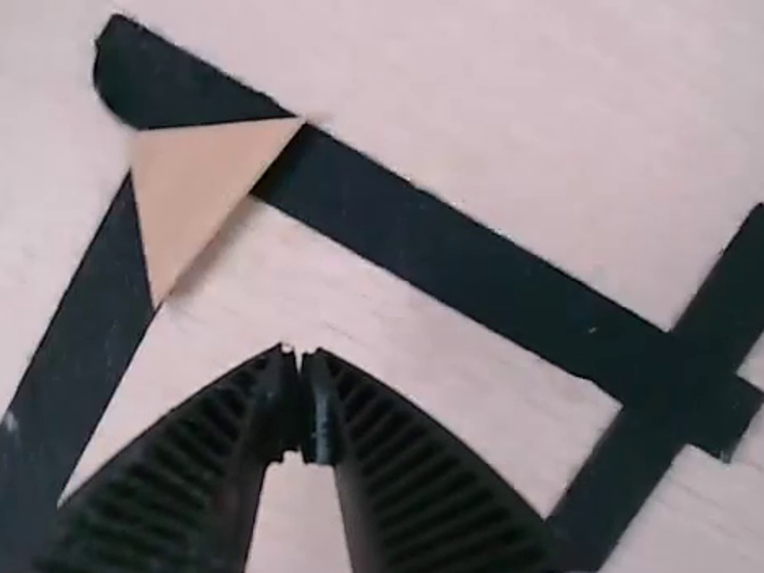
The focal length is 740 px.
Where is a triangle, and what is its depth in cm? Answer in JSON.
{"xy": [198, 193], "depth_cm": 15.3}
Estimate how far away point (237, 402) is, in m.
0.115
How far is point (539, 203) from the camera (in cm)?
15.7
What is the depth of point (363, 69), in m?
0.151
